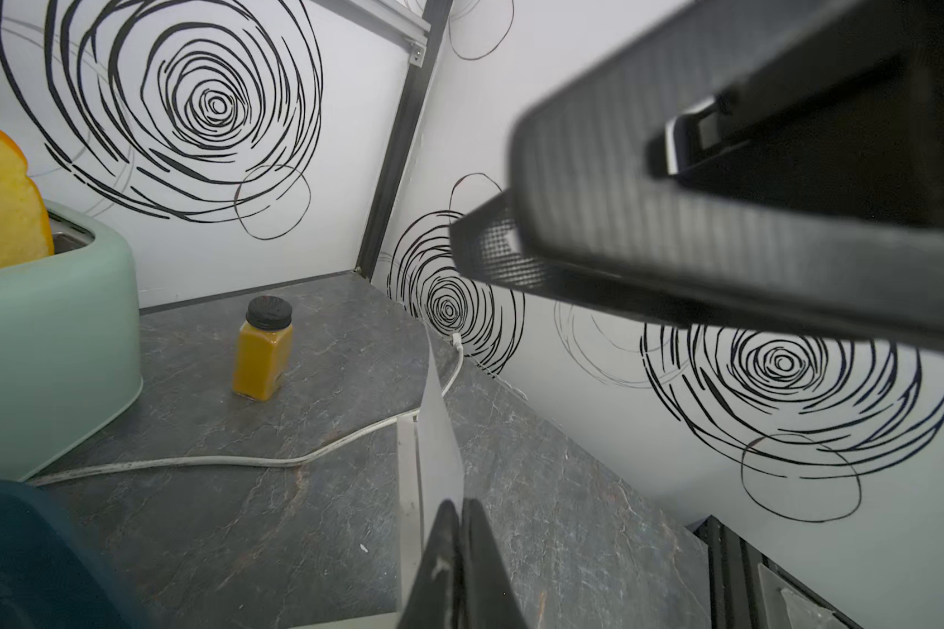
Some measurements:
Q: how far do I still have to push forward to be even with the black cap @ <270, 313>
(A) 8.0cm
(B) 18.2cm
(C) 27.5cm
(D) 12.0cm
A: C
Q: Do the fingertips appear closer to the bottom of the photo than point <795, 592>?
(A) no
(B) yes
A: A
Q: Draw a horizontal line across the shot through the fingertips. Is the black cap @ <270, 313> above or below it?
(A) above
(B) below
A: A
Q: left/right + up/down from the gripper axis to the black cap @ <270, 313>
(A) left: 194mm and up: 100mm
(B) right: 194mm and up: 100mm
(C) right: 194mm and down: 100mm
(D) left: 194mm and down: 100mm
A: D
